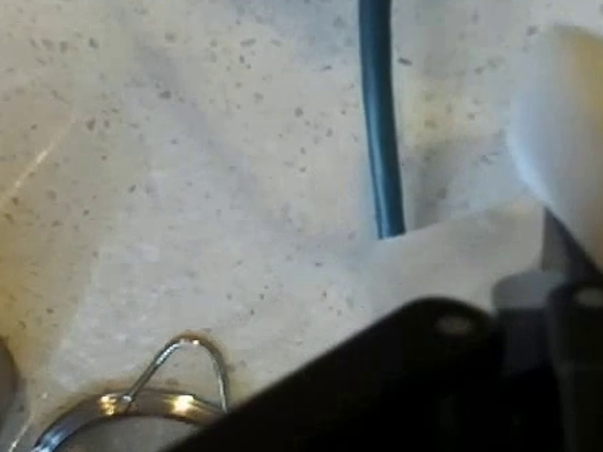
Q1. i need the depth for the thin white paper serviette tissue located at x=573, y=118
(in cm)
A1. 15.3 centimeters

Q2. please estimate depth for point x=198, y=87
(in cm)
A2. 29.6 centimeters

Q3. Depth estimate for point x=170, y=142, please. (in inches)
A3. 12.1 inches

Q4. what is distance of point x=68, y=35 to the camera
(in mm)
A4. 292 millimeters

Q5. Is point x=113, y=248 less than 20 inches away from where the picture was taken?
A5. Yes

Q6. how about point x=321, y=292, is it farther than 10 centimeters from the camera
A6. Yes

